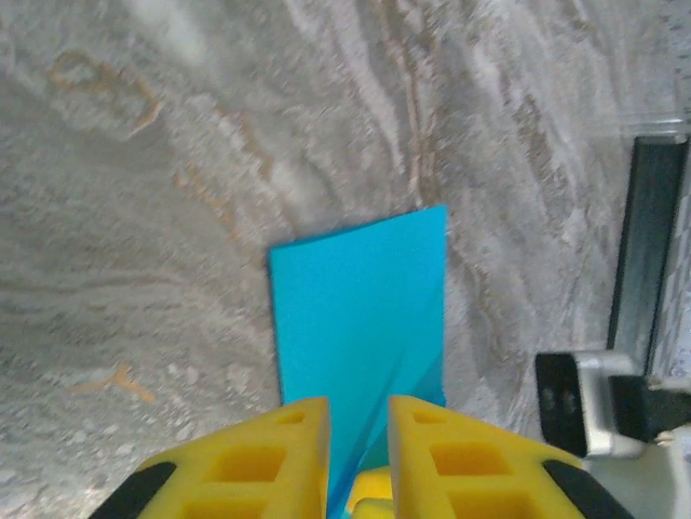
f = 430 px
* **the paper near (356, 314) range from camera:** 16.4 centimetres.
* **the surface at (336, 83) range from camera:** 13.9 centimetres.
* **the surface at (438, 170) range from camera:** 18.7 centimetres.
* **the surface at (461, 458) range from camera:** 7.1 centimetres.
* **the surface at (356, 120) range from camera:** 14.8 centimetres.
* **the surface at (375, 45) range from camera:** 14.8 centimetres.
